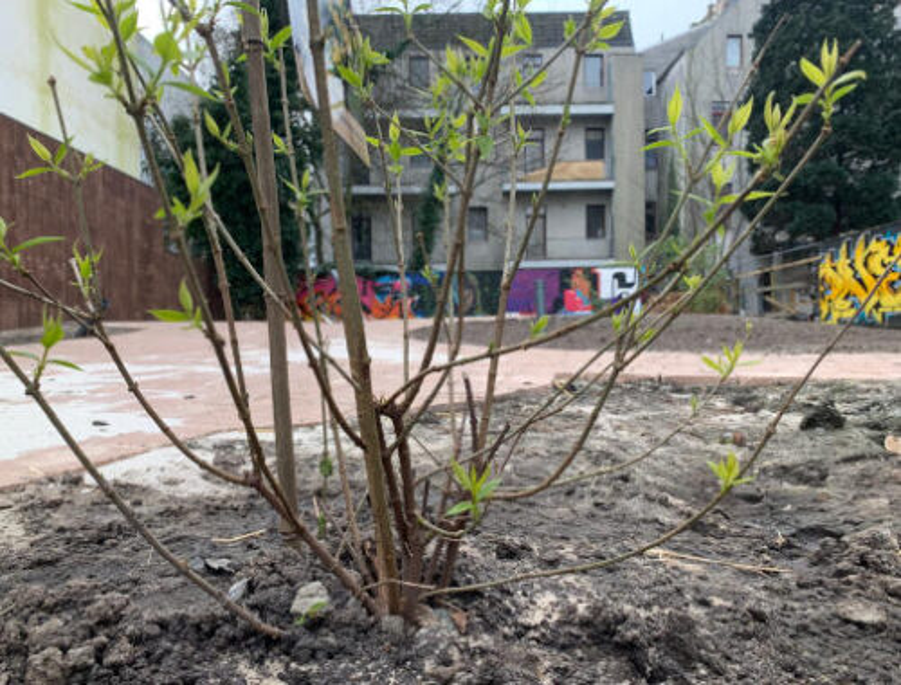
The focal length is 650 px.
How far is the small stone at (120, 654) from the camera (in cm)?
94.6
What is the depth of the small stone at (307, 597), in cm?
104.4
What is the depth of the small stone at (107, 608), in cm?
101.6
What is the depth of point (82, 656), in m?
0.927
